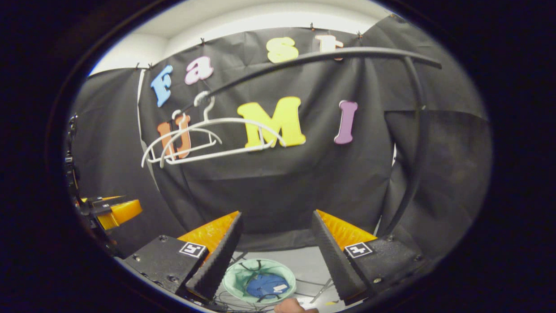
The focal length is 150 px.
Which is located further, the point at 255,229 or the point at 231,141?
the point at 255,229

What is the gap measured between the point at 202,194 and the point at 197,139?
0.42m

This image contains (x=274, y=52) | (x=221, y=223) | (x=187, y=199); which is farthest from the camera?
(x=187, y=199)

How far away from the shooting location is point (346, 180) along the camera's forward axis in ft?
2.91

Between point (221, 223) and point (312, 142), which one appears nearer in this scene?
point (221, 223)

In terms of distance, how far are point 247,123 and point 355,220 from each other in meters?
1.18

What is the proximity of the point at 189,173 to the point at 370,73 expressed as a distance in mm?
1483

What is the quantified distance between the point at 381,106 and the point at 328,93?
1.336 ft

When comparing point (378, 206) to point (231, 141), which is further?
point (378, 206)

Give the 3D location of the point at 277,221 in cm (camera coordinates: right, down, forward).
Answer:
(-0.6, 54.3, 96.4)

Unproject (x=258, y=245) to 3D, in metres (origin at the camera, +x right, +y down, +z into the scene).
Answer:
(-0.172, 0.885, 1.020)

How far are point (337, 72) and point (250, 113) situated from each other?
24.54 inches

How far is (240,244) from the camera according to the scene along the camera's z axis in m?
1.00

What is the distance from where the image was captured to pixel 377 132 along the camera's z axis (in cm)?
78.2

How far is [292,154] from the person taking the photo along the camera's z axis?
0.80 meters

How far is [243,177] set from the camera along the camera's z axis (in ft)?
2.74

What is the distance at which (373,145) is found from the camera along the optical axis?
31.82 inches

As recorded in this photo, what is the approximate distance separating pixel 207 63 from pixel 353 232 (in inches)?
41.94

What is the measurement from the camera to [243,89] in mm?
716

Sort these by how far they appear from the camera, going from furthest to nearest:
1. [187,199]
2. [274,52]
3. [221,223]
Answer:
[187,199] → [274,52] → [221,223]

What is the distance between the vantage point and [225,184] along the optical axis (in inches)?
33.37

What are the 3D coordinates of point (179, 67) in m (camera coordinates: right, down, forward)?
(-0.680, -0.703, 0.627)

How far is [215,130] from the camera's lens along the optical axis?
765 millimetres
